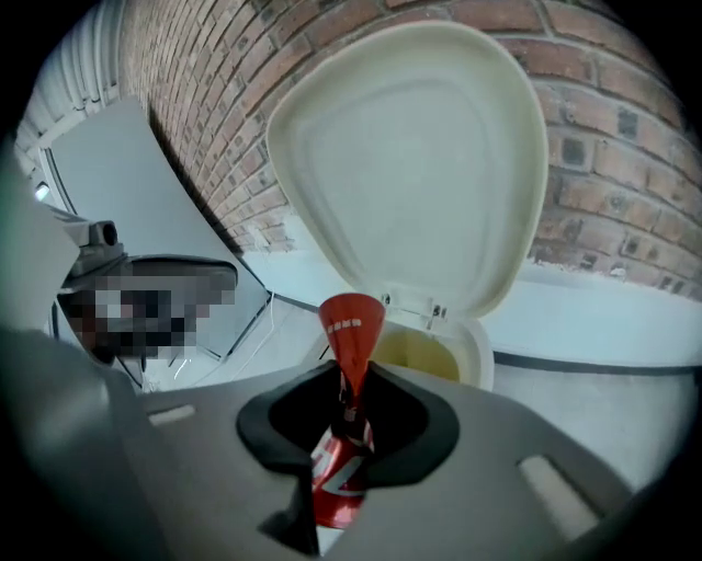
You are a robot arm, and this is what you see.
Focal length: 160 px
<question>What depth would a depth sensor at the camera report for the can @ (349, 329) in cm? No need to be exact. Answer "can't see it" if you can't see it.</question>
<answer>10</answer>
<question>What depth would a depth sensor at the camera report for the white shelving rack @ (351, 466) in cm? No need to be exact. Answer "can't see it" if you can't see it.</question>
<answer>can't see it</answer>
